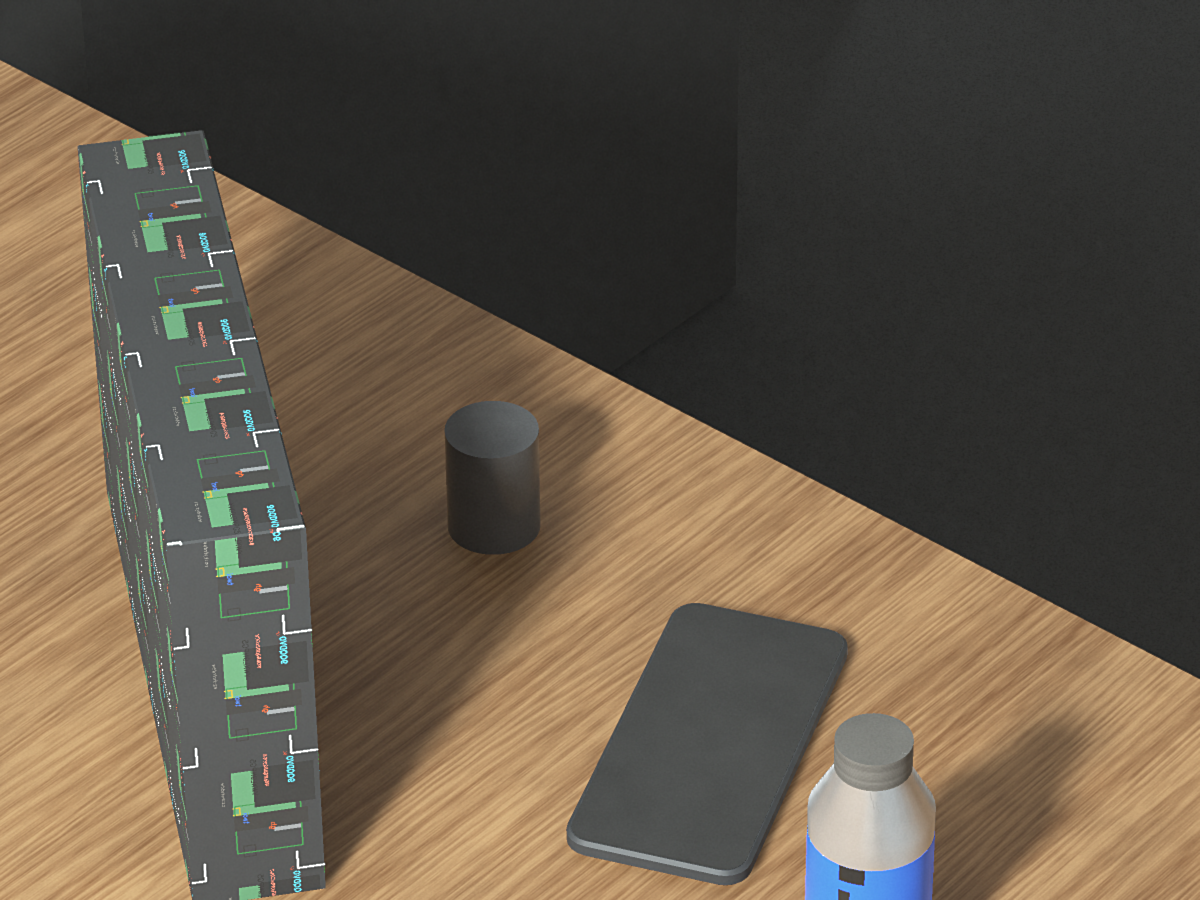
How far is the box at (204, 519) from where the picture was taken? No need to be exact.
1.9 m.
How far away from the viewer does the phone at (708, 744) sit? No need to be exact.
2.1 m.
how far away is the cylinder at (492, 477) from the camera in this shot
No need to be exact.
2.1 m.
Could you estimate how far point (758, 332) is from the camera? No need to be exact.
3.9 m.
